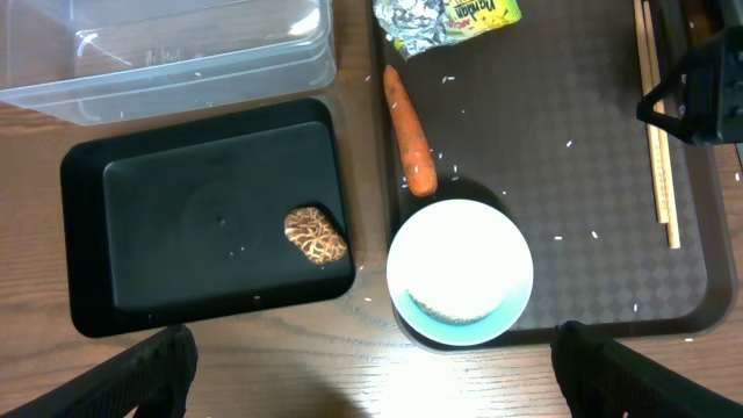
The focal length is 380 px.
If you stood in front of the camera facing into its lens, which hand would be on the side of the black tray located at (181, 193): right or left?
Right
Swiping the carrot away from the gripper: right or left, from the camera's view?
Right
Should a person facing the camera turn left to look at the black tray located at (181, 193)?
No
